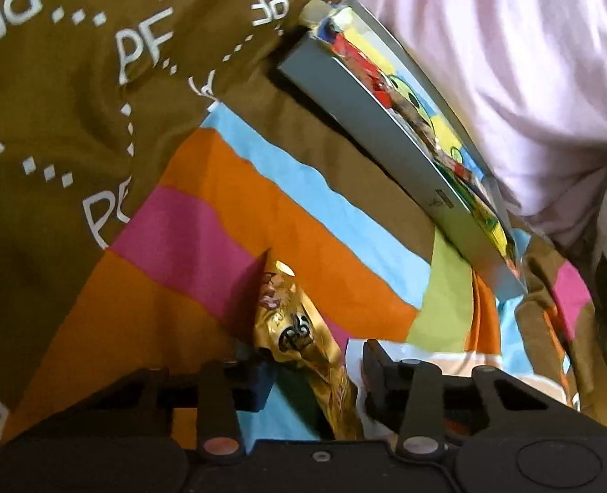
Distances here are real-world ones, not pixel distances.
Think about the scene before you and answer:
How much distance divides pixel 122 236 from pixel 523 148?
58.9 cm

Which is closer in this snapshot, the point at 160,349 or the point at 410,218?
the point at 160,349

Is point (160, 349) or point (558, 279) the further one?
point (558, 279)

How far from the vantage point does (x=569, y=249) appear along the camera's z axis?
0.546 meters

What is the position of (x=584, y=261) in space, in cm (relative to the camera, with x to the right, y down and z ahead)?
(59.4, 2.2, 53.8)

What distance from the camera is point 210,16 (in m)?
0.139

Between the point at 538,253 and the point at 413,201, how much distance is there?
262mm

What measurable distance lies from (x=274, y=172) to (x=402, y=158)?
0.114 metres

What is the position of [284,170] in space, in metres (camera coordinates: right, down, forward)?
(-0.011, -0.045, 0.199)

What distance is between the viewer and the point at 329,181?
228mm

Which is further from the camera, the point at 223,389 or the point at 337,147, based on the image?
the point at 337,147

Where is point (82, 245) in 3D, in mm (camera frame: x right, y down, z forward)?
(-81, -1, 105)

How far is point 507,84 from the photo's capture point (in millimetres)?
403

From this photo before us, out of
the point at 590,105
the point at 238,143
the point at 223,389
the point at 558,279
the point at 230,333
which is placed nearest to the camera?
the point at 223,389

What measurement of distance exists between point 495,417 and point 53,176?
14.5 cm

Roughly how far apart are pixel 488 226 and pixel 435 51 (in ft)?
0.910

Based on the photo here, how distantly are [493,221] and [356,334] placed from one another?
15.1 centimetres

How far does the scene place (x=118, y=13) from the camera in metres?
0.097

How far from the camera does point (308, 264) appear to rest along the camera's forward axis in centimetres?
18.2

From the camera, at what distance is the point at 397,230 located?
24.8 cm

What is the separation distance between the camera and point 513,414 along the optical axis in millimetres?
61

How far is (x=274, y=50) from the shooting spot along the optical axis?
22.1cm

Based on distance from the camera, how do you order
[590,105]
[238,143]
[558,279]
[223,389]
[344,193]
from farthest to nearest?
1. [590,105]
2. [558,279]
3. [344,193]
4. [238,143]
5. [223,389]
